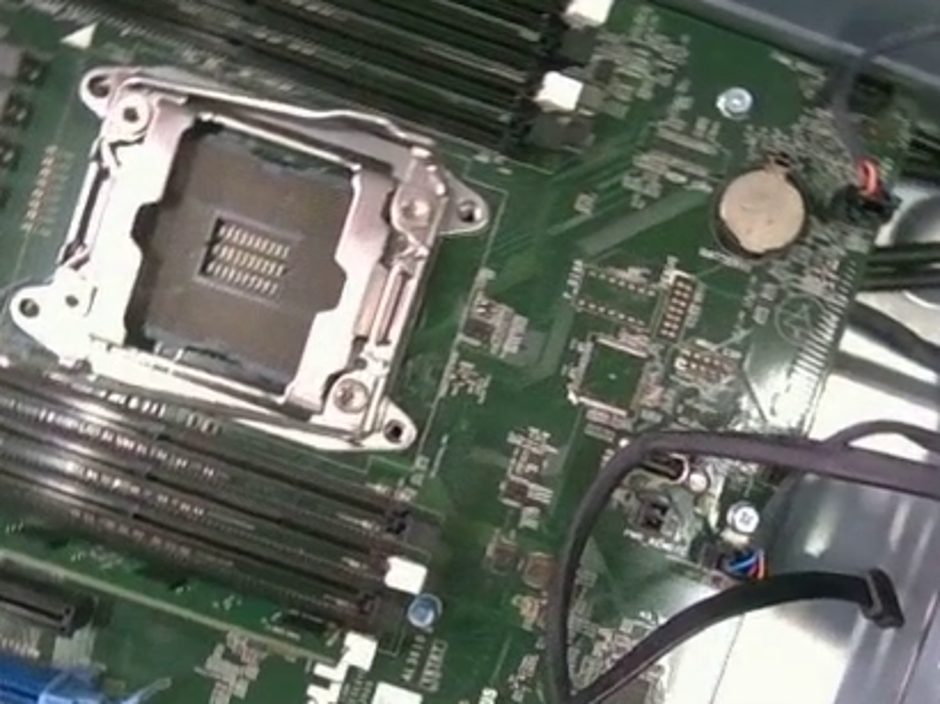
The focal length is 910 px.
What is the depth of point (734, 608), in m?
0.20
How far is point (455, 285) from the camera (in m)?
0.22
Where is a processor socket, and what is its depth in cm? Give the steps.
Pixel: (255, 237)
Edges: (82, 196), (413, 305)
Size in pixels = √((413 - 82)² + (305 - 196)²) = 348 px
True size ≈ 8.3 cm
Distance from the camera = focal length × true size / size in pixels = 910 × 8.3 / 348 = 21.7 cm
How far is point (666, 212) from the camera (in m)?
0.22
